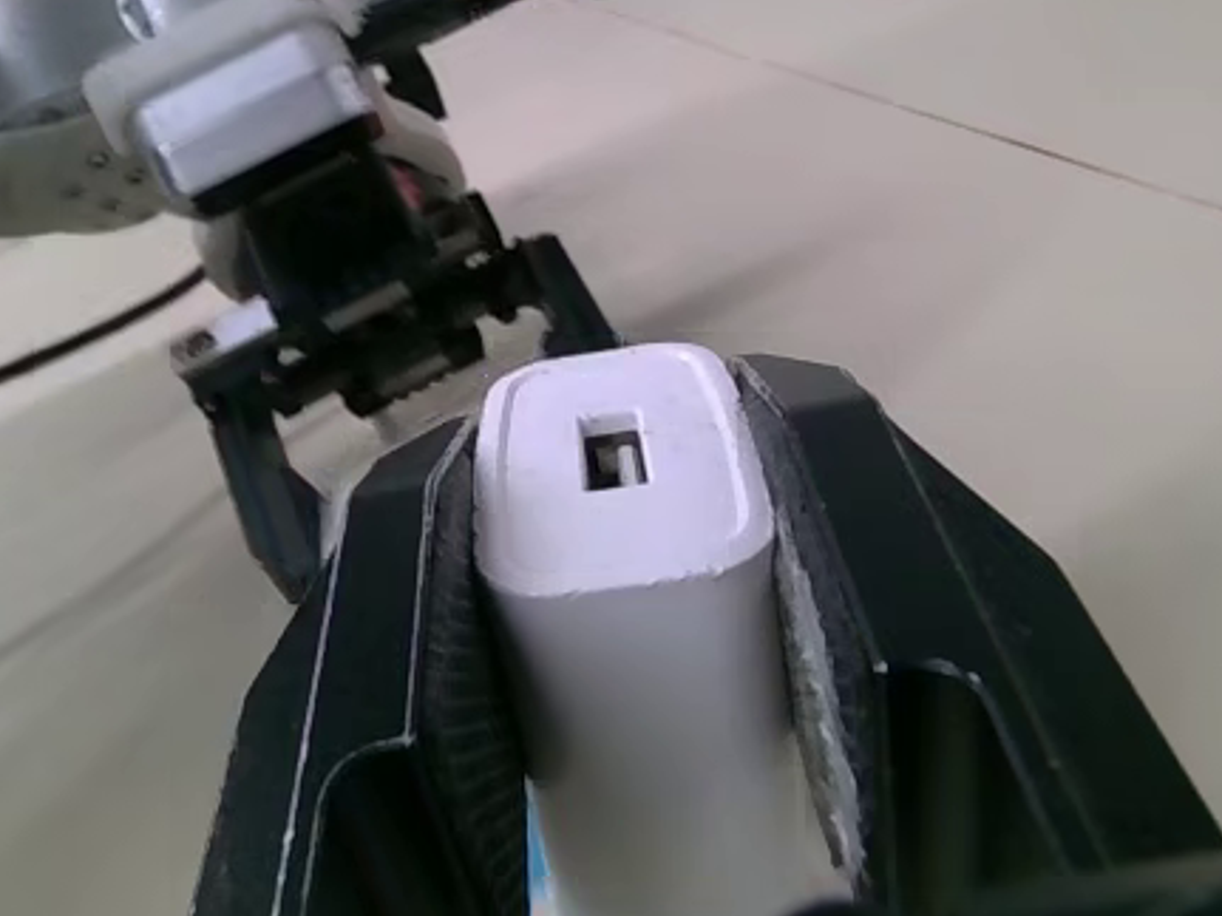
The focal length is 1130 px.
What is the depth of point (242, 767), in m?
0.064
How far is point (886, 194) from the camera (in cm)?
33.8
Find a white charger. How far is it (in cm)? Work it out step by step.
Position in the image: (633, 605)
Edge pixels: (516, 676), (778, 625)
Size in pixels = √((778 − 516)² + (676 − 625)²) = 267 px
True size ≈ 1.9 cm
Distance from the camera = focal length × true size ÷ size in pixels = 1130 × 1.9 ÷ 267 = 8.0 cm
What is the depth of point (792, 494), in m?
0.075
